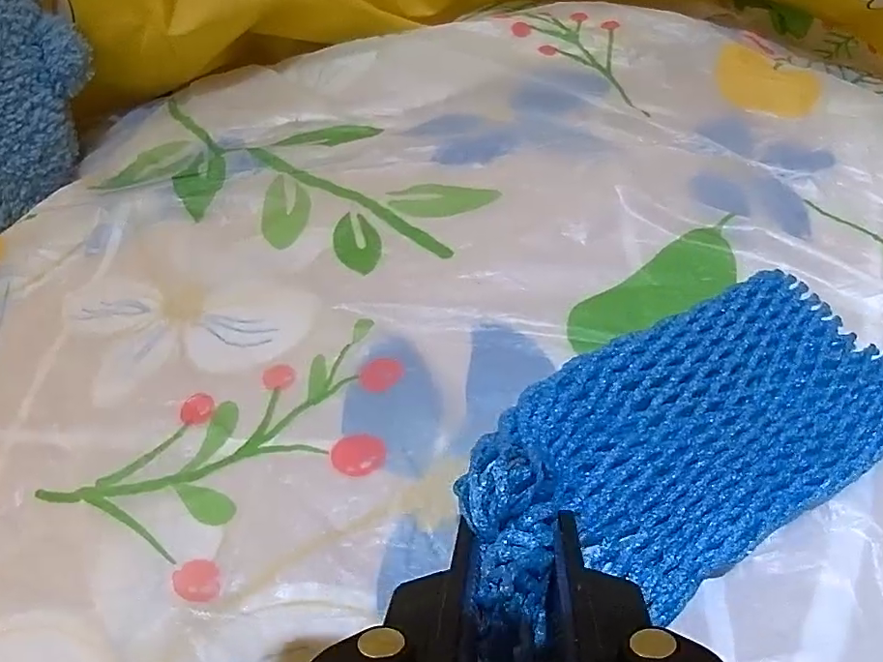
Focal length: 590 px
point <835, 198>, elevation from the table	0.0 inches
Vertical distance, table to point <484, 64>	0.7 inches
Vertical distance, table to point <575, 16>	1.3 inches
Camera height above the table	4.9 inches
